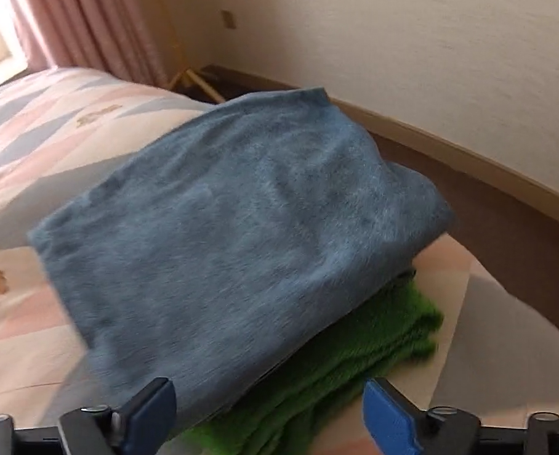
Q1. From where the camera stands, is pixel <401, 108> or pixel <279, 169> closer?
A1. Looks like pixel <279, 169>.

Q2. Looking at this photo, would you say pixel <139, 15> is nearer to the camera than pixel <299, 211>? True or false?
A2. false

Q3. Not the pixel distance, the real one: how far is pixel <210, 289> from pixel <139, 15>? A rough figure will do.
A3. Straight line: 1867 millimetres.

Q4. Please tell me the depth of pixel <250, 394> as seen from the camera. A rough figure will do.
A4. Approximately 221 millimetres.

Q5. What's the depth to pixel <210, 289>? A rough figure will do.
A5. Close to 236 millimetres.

